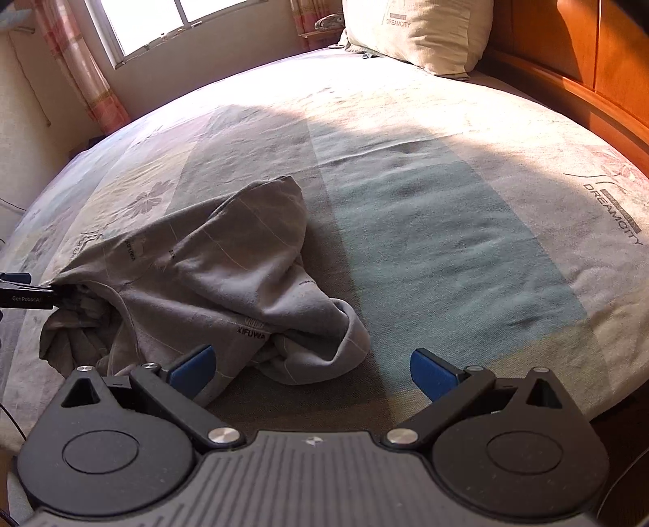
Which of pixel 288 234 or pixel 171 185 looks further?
pixel 171 185

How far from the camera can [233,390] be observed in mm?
206

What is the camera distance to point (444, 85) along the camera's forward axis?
50.0 cm

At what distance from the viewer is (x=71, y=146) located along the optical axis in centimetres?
189.1

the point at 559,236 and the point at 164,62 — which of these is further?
the point at 164,62

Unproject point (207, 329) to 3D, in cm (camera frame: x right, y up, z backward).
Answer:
(-6.6, -3.1, -17.6)

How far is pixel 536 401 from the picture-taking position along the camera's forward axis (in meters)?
0.072

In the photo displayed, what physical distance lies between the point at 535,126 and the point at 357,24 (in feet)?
2.400

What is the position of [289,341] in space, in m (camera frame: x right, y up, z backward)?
(-0.015, -0.037, -0.178)

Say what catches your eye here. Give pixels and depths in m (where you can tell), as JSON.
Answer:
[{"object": "pillow", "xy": [417, 32], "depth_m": 0.504}, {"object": "crumpled grey garment", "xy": [211, 279], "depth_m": 0.185}, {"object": "wooden headboard", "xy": [588, 48]}]

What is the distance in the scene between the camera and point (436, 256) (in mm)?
243

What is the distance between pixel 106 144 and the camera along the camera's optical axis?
3.792 feet

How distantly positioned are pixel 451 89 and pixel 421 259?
0.477m

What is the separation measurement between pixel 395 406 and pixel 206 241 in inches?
6.67

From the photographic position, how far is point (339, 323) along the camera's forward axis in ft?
0.561

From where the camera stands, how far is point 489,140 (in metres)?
0.336

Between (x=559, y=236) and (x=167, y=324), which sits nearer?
(x=167, y=324)

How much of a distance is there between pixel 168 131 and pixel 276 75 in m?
0.433
